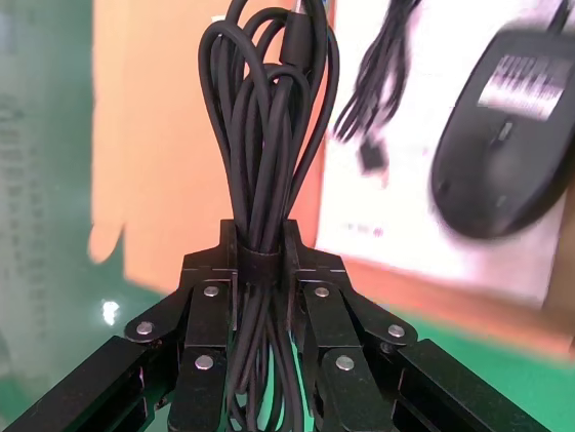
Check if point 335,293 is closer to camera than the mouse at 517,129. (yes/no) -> Yes.
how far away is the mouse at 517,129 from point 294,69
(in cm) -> 13.6 cm.
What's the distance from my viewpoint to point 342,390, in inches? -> 3.4 in.
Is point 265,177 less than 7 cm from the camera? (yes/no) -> No.
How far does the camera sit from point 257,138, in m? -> 0.144 m.
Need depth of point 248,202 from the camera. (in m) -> 0.152 m.
